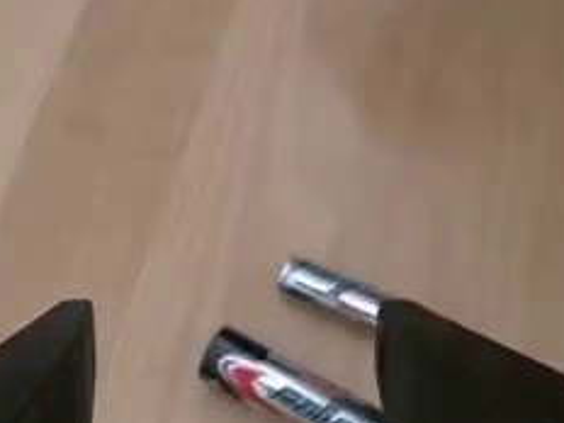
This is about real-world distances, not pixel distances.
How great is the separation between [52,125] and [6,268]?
4.6cm

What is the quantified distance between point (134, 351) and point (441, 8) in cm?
13.3

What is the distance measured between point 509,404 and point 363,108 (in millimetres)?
154

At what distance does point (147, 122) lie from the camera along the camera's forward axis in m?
0.226

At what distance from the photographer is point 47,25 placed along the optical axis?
0.244 meters

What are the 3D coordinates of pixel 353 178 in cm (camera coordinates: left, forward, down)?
(-1.8, 21.4, -0.9)

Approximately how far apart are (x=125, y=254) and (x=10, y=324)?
0.116 ft

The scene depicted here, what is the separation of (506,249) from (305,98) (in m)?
0.068

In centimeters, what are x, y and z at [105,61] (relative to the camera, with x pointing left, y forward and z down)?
(5.4, 23.7, -4.6)

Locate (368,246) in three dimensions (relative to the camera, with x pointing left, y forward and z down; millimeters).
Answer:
(-21, 206, 9)

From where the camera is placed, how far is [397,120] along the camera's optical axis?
222 millimetres

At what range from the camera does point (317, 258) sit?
8.07 inches

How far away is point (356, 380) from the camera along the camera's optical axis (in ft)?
0.625

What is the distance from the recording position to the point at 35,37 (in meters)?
0.243

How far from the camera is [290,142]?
0.723ft

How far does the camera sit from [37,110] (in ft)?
0.755

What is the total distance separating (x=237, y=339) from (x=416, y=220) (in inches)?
2.23

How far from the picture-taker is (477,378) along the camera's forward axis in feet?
0.273
